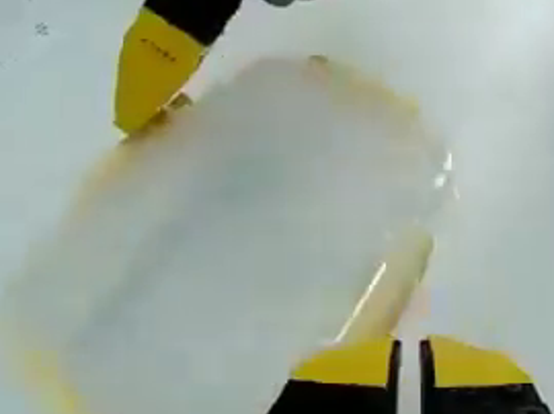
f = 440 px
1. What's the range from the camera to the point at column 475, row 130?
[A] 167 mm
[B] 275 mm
B
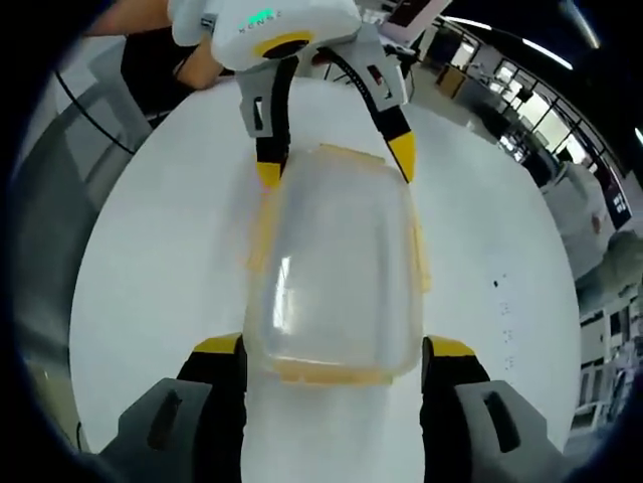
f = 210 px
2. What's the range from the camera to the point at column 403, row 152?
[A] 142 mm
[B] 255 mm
A
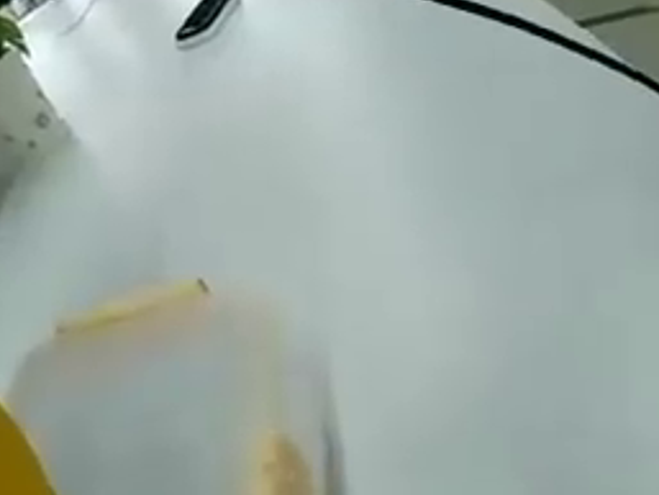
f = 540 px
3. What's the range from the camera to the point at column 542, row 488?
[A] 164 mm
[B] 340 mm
A
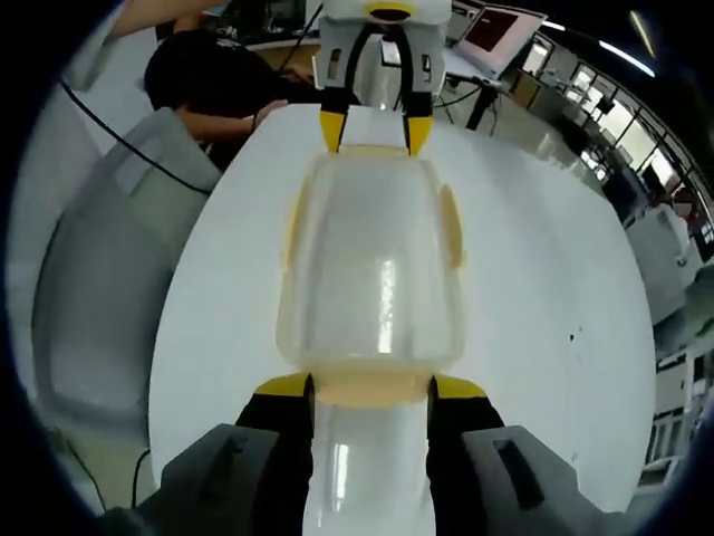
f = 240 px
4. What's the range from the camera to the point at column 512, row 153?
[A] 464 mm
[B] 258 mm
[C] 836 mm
A
